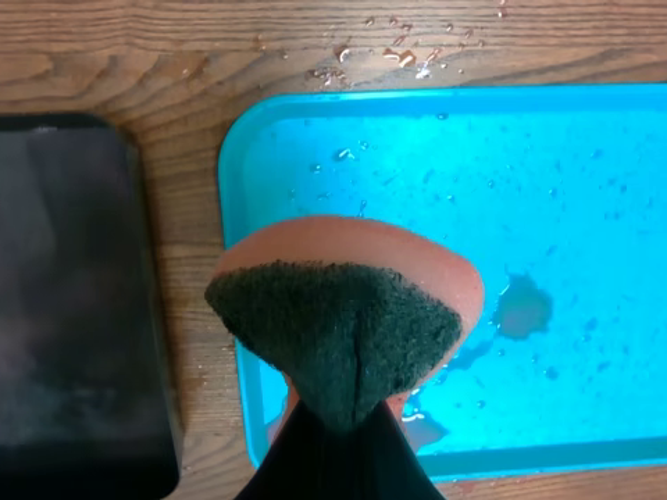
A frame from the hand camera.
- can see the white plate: False.
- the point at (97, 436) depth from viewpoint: 35 cm.
